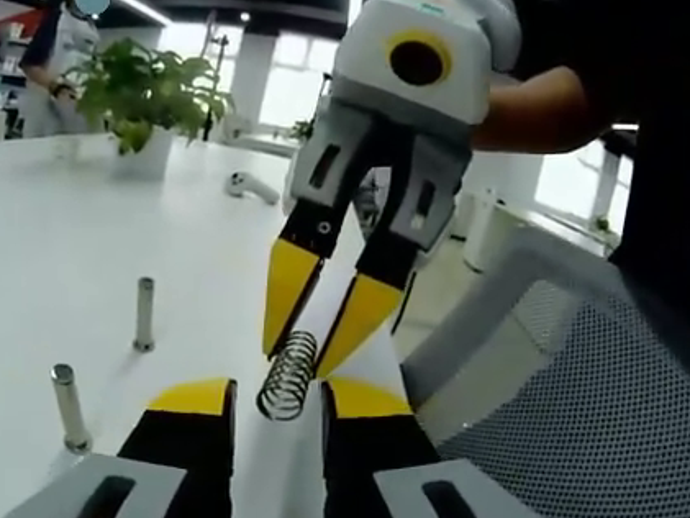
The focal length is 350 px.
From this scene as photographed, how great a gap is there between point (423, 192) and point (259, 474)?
16.9 centimetres

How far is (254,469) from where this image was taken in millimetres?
163

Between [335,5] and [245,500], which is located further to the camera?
[335,5]

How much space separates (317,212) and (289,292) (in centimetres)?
3.7

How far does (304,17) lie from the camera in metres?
4.010

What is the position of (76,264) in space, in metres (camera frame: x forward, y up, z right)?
(0.281, -0.014, -0.274)

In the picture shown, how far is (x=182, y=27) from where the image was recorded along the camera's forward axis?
3966mm

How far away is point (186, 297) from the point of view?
306mm

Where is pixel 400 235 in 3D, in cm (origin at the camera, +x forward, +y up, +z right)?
(15.0, 1.0, 2.4)

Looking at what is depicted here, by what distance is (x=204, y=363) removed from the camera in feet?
0.764

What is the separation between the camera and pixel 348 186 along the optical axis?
0.158 meters

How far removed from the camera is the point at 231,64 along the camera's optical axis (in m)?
4.283

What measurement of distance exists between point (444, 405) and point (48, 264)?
40.5 centimetres

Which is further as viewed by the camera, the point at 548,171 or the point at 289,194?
the point at 548,171

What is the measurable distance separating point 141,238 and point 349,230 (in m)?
0.404

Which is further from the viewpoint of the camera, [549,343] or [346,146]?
[549,343]

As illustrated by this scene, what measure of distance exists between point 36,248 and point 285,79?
5.027 metres

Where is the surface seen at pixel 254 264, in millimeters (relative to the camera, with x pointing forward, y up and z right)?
(424, -8, -112)

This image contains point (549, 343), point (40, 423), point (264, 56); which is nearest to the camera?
point (40, 423)

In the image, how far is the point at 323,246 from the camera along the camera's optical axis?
14.5 cm

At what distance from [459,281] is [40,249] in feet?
10.839

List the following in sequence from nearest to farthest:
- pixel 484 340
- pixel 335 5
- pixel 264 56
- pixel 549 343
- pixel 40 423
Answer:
pixel 40 423, pixel 549 343, pixel 484 340, pixel 335 5, pixel 264 56

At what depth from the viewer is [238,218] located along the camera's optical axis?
580 millimetres
